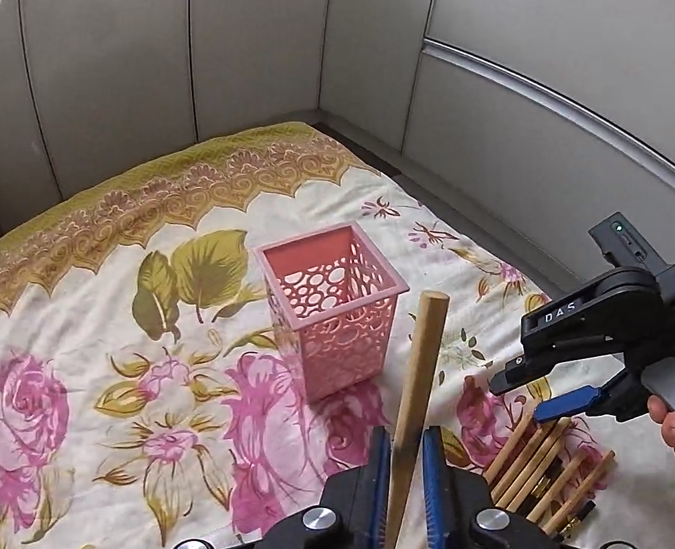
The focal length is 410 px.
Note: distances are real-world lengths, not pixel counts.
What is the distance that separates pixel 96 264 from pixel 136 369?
0.158 m

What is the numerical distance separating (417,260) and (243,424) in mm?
238

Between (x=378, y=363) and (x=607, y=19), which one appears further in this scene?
(x=607, y=19)

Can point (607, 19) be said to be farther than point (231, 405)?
Yes

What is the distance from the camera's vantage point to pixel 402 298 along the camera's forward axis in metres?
0.383

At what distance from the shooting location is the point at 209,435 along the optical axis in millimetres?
281

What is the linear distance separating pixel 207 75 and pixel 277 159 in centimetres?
62.0

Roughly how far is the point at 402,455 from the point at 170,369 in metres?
0.258

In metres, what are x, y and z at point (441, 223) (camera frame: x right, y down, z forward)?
(0.119, -0.061, 0.470)

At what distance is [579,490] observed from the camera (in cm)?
23.8

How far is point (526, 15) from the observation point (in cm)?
60.0

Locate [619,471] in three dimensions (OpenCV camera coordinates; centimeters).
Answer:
(22.8, 15.6, 25.0)

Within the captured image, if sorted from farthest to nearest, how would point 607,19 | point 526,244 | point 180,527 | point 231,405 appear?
point 526,244 > point 607,19 > point 231,405 > point 180,527

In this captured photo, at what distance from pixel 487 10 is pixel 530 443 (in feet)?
2.561

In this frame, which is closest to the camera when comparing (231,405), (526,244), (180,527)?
(180,527)

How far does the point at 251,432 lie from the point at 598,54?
2.427 ft

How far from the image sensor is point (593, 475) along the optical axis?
0.246 metres

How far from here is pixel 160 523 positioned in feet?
0.751

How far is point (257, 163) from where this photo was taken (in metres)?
0.537

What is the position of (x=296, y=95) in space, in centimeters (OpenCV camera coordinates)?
(-14.1, -55.1, 118.5)

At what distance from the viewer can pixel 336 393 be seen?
1.013ft

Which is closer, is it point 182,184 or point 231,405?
point 231,405

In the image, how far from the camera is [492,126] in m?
0.781
